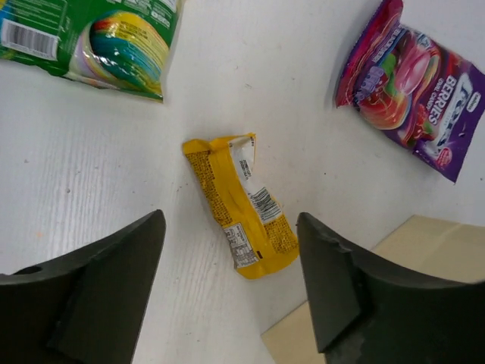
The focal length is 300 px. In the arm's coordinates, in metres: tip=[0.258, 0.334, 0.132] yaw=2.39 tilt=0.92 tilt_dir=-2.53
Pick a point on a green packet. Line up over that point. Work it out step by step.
Green packet: at (100, 43)
Spot straight below the gripper: (199, 205)
Gap right in the picture ≈ -0.077 m
Gap up in the picture ≈ 0.119 m
Picture right, in the arm's axes = (cos(yaw), sin(yaw)) = (cos(2.39), sin(2.39)) = (-0.731, 0.683)
Picture up, in the arm's axes = (-sin(yaw), cos(yaw)) = (-0.683, -0.731)
Move = gap right × picture right + gap up × picture up = -0.077 × (-0.731, 0.683) + 0.119 × (-0.683, -0.731) = (-0.025, -0.140) m
Target = tip + move = (0.258, 0.334) + (-0.025, -0.140) = (0.233, 0.194) m
Length of the move = √((-0.025)² + (-0.140)²) = 0.142 m
Lined up before the move (within 0.02 m)? 0.142 ≥ 0.02, so no
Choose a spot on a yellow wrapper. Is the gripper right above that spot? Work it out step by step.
Yellow wrapper: at (263, 243)
Spot straight below the gripper: (199, 205)
Gap right in the picture ≈ 0.051 m
Gap up in the picture ≈ -0.030 m
Picture right, in the arm's axes = (cos(yaw), sin(yaw)) = (cos(2.39), sin(2.39)) = (-0.731, 0.683)
Picture up, in the arm's axes = (-sin(yaw), cos(yaw)) = (-0.683, -0.731)
Move = gap right × picture right + gap up × picture up = 0.051 × (-0.731, 0.683) + (-0.030) × (-0.683, -0.731) = (-0.017, 0.057) m
Target = tip + move = (0.258, 0.334) + (-0.017, 0.057) = (0.241, 0.391) m
Length of the move = √((-0.017)² + 0.057²) = 0.059 m
Lined up (within 0.02 m)? 0.059 ≥ 0.02, so no
